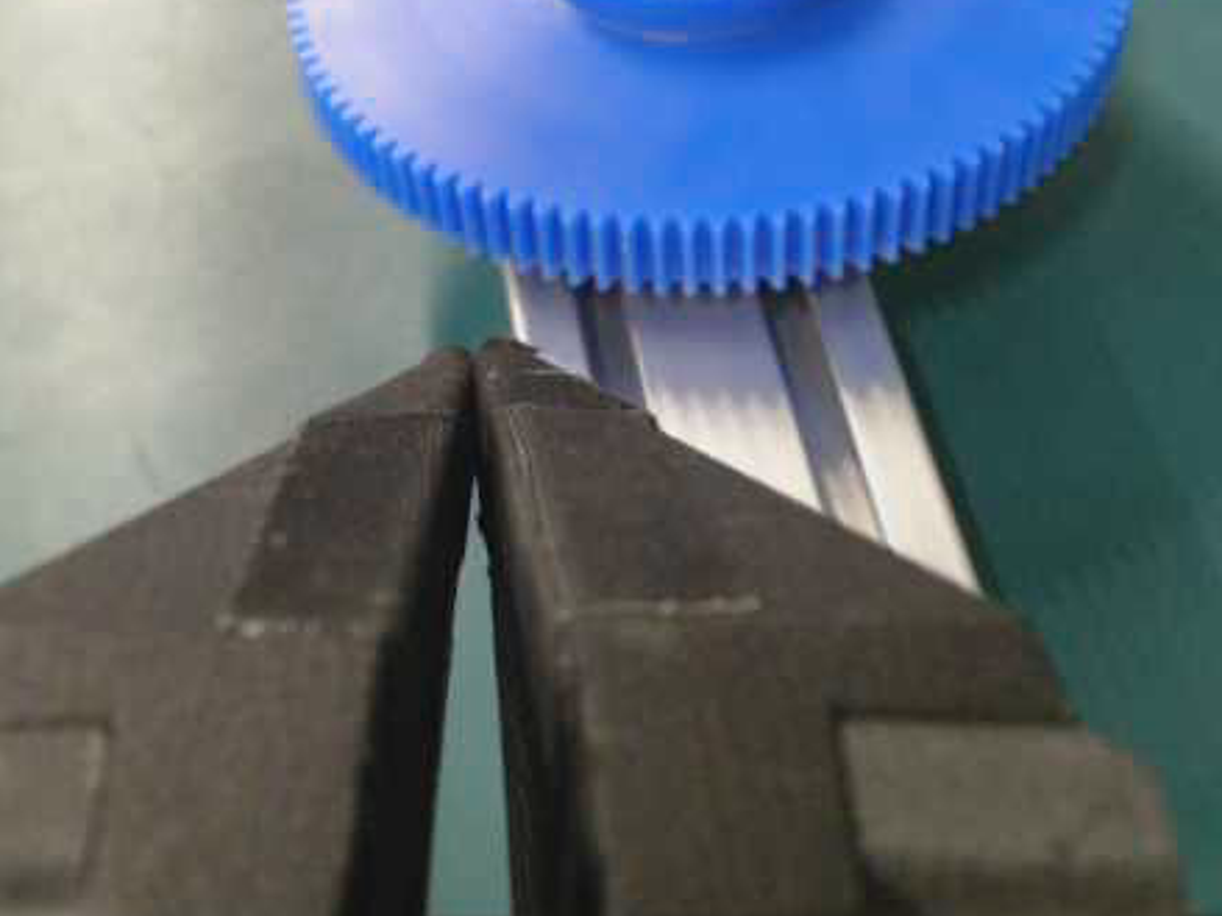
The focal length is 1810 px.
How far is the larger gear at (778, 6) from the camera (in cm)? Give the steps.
Physical size: about 14.4 cm
Edge pixels: (290, 6), (1128, 6)
Size in pixels = 1128 - 290 = 838 px
Distance = focal length * physical size / size in pixels = 1810 * 14.4 / 838 = 31.1 cm
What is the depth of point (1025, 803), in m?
0.07
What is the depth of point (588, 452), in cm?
12.1
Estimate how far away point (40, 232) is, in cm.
37.2
